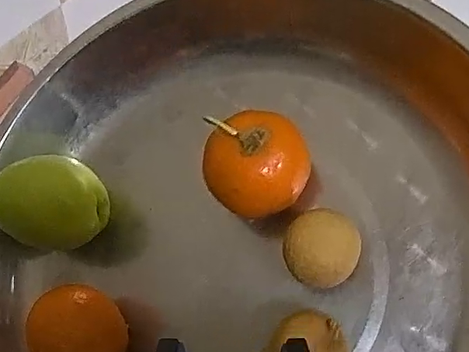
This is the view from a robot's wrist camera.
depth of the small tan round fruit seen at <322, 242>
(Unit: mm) It's about 146 mm away.
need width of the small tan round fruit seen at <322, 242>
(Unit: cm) Roughly 2.4 cm.
